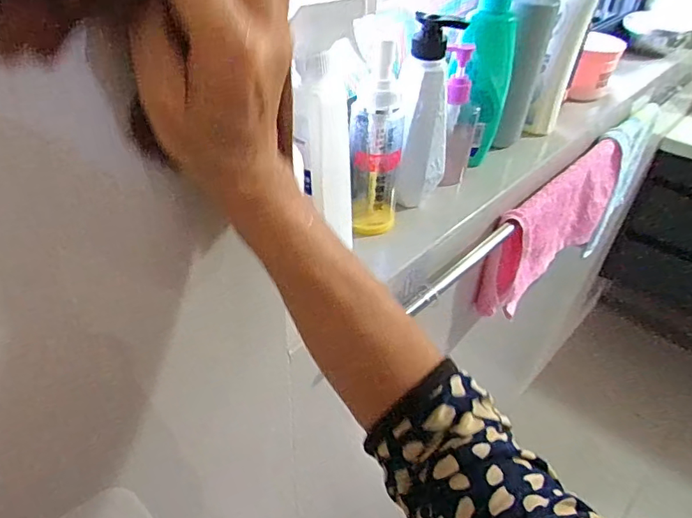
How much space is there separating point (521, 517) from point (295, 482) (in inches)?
44.02

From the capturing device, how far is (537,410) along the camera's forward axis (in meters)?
1.80

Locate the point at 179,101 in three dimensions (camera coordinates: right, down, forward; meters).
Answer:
(-0.069, -0.065, 0.208)

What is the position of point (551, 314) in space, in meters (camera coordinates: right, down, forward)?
(0.632, 0.176, 1.613)

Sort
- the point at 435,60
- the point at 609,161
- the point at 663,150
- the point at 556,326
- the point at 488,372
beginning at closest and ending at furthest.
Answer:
1. the point at 435,60
2. the point at 609,161
3. the point at 663,150
4. the point at 556,326
5. the point at 488,372

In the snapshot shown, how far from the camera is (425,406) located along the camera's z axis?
29.3cm

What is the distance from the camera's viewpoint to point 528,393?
5.851 feet

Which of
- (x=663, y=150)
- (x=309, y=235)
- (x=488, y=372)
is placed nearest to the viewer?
(x=309, y=235)

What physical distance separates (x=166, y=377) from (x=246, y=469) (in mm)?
317

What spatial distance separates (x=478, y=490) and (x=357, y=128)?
1.182 feet

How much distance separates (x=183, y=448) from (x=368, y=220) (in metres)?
1.00

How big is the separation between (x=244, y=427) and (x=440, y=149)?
97.9 centimetres

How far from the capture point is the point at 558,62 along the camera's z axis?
2.393 feet

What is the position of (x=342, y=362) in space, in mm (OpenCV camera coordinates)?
(-3, 62, 299)

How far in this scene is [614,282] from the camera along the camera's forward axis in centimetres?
192.0

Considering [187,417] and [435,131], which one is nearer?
[435,131]

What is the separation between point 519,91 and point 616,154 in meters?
0.24

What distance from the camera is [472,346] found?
6.000 feet

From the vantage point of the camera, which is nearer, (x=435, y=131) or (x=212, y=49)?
(x=212, y=49)

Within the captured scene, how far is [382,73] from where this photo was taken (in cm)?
49.1

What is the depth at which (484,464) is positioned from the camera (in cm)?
27.2

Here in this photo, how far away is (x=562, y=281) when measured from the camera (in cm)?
156.3

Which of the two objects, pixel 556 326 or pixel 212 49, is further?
pixel 556 326
